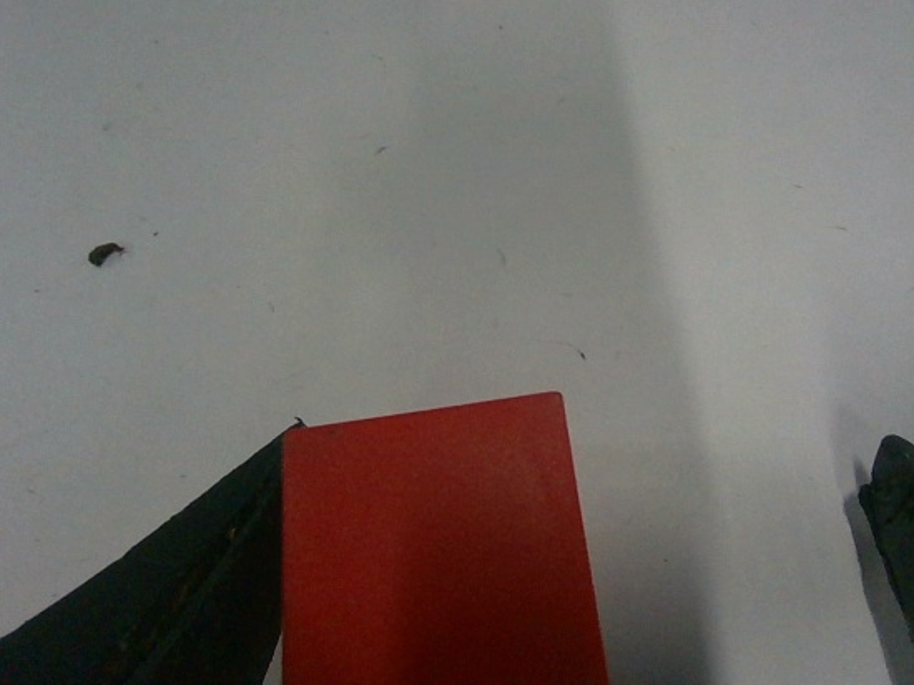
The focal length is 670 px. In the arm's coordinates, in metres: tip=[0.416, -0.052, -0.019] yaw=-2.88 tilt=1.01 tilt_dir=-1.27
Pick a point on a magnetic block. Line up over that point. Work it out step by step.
Magnetic block: pixel (431, 544)
Spot straight below the gripper: (593, 464)
Gap right in the image: about -0.018 m
Gap up in the image: about -0.017 m
Image right, in the arm's axes = (cos(yaw), sin(yaw)) = (cos(-2.88), sin(-2.88)) = (-0.966, -0.259)
Image up, in the arm's axes = (-sin(yaw), cos(yaw)) = (0.259, -0.966)
Move = gap right * image right + gap up * image up = -0.018 * (-0.966, -0.259) + (-0.017) * (0.259, -0.966) = (0.013, 0.021) m
Goal = tip + move = (0.416, -0.052) + (0.013, 0.021) = (0.429, -0.031) m
Length of the move = sqrt(0.013^2 + 0.021^2) = 0.025 m
Lined up to begin with (within 0.02 m)? 0.025 >= 0.02, so no
